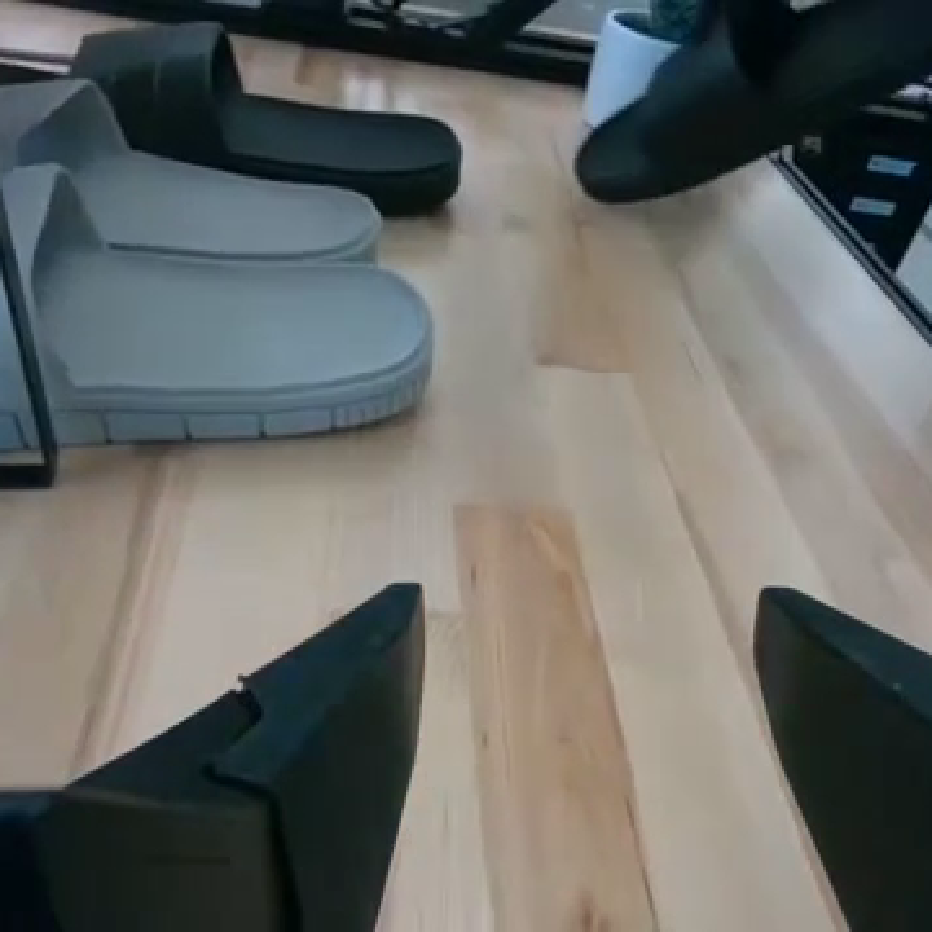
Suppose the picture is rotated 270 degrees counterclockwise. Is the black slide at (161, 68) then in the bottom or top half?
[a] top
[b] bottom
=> [a]
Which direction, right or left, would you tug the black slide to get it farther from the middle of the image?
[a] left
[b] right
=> [a]
